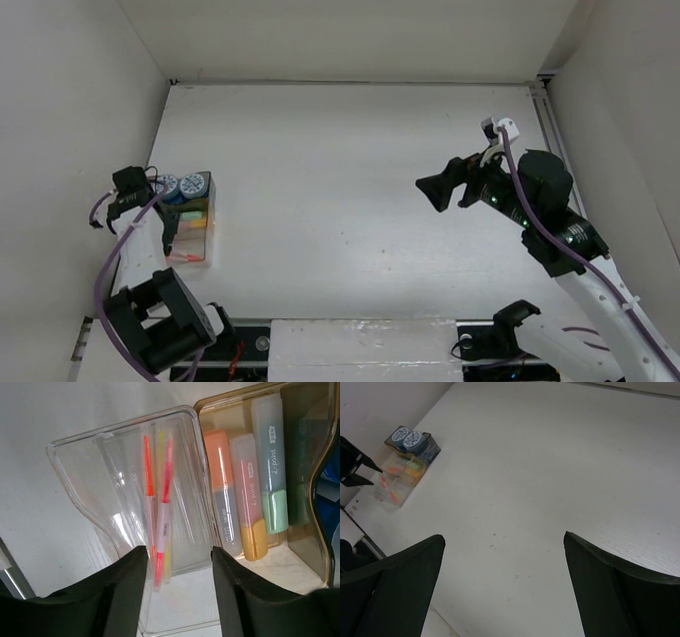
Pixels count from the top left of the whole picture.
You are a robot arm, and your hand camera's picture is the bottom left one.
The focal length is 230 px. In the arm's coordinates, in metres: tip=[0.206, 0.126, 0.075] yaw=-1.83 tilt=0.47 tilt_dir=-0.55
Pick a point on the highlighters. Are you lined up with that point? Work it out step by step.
Highlighters: at (248, 499)
Spot straight below the gripper: (171, 514)
Gap right in the picture ≈ 0.065 m
Gap up in the picture ≈ 0.015 m
Picture right, in the arm's axes = (cos(yaw), sin(yaw)) = (cos(-1.83), sin(-1.83)) = (-0.256, -0.967)
Picture up, in the arm's axes = (-sin(yaw), cos(yaw)) = (0.967, -0.256)
Move = gap right × picture right + gap up × picture up = 0.065 × (-0.256, -0.967) + 0.015 × (0.967, -0.256) = (-0.002, -0.067) m
New position = tip + move = (0.206, 0.126) + (-0.002, -0.067) = (0.204, 0.059) m
Length of the move = √((-0.002)² + (-0.067)²) = 0.067 m
Lined up (within 0.02 m)? 0.067 ≥ 0.02, so no
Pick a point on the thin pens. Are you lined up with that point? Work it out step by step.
Thin pens: at (164, 516)
Spot straight below the gripper: (171, 514)
Gap right in the picture ≈ -0.007 m
Gap up in the picture ≈ -0.001 m
Picture right, in the arm's axes = (cos(yaw), sin(yaw)) = (cos(-1.83), sin(-1.83)) = (-0.256, -0.967)
Picture up, in the arm's axes = (-sin(yaw), cos(yaw)) = (0.967, -0.256)
Move = gap right × picture right + gap up × picture up = -0.007 × (-0.256, -0.967) + (-0.001) × (0.967, -0.256) = (0.001, 0.007) m
New position = tip + move = (0.206, 0.126) + (0.001, 0.007) = (0.207, 0.133) m
Length of the move = √(0.001² + 0.007²) = 0.007 m
Lined up (within 0.02 m)? 0.007 < 0.02, so yes
